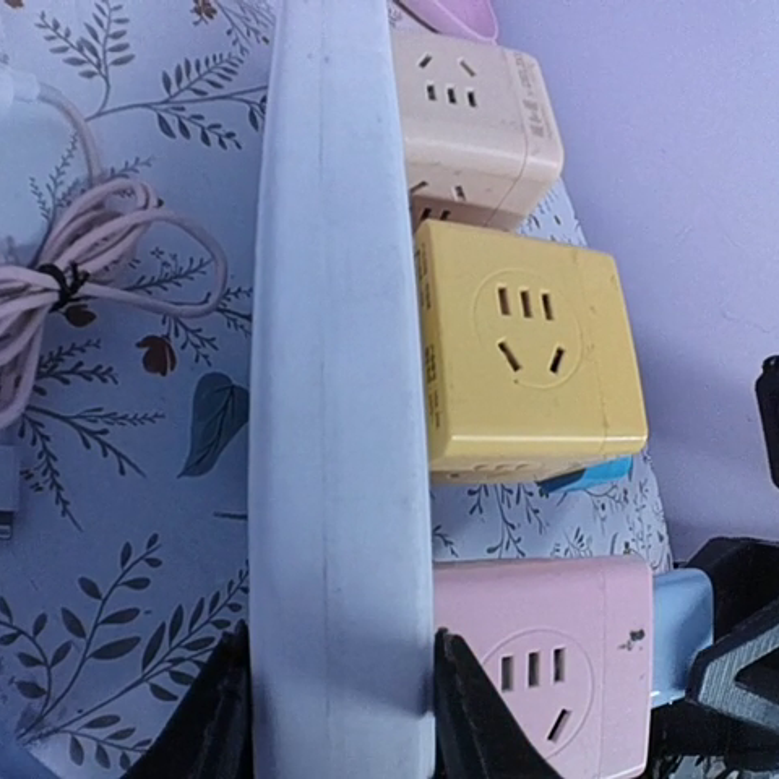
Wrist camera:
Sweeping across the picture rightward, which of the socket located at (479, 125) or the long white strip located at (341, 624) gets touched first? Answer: The long white strip.
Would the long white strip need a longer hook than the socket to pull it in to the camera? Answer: No.
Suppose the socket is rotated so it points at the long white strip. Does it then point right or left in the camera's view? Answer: Left.
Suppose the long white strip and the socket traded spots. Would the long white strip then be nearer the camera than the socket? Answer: No.
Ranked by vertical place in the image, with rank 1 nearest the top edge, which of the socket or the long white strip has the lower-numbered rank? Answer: The socket.
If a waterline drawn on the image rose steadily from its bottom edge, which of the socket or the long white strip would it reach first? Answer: The long white strip.
